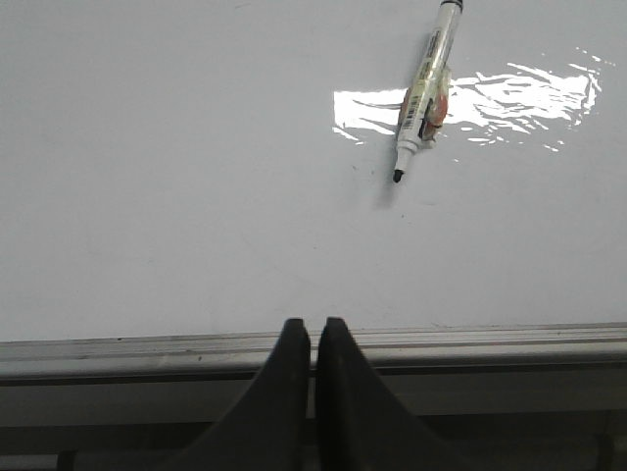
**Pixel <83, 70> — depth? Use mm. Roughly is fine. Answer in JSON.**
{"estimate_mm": 339}

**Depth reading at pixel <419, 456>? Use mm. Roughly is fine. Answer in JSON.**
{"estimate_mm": 65}

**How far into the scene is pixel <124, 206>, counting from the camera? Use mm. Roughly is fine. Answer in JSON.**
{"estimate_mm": 311}

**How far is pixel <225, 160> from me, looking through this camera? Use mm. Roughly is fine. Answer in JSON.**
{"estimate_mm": 320}

